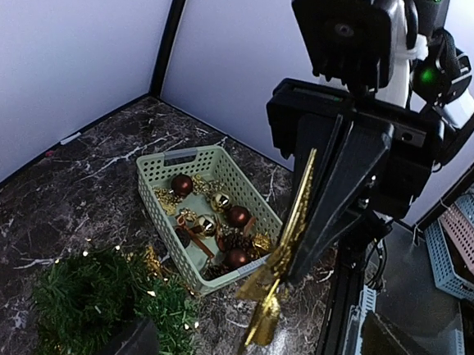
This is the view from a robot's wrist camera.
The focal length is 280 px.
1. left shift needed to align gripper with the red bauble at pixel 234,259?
Yes
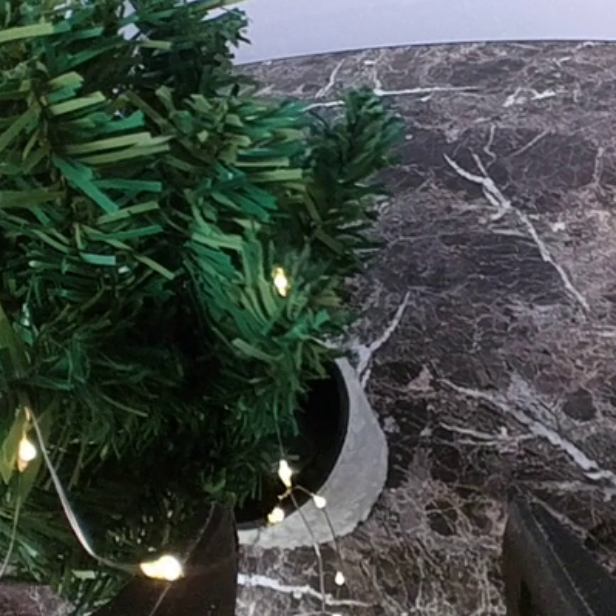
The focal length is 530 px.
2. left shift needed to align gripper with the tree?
Yes
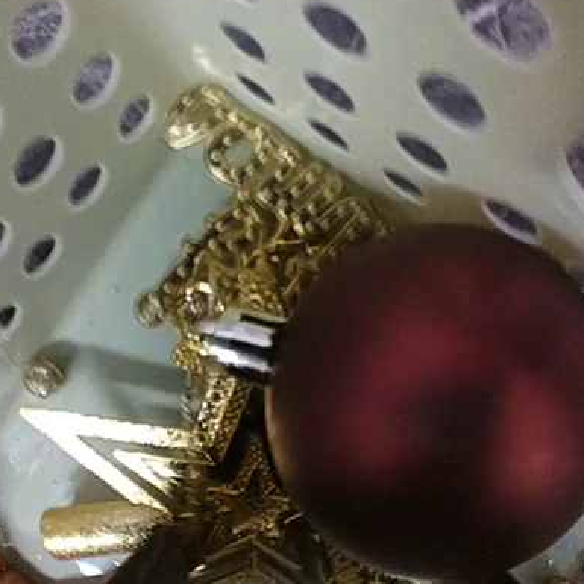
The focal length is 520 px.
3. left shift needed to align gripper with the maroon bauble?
No
